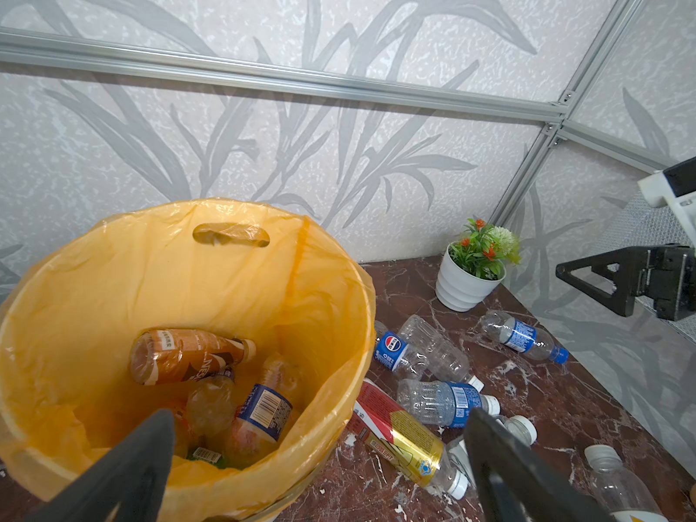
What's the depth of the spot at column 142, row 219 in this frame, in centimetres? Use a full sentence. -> From the lens, the spot at column 142, row 219 is about 27.5 centimetres away.
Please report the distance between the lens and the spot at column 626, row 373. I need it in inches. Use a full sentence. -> Relative to the camera, the spot at column 626, row 373 sits at a depth of 26.8 inches.
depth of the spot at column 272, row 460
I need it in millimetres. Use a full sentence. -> The range from the camera to the spot at column 272, row 460 is 150 millimetres.
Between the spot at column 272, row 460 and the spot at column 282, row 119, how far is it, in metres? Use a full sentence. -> In the real scene, the spot at column 282, row 119 and the spot at column 272, row 460 are separated by 0.502 metres, point to point.
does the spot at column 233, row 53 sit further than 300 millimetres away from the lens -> yes
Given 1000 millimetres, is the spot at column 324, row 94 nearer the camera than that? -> yes
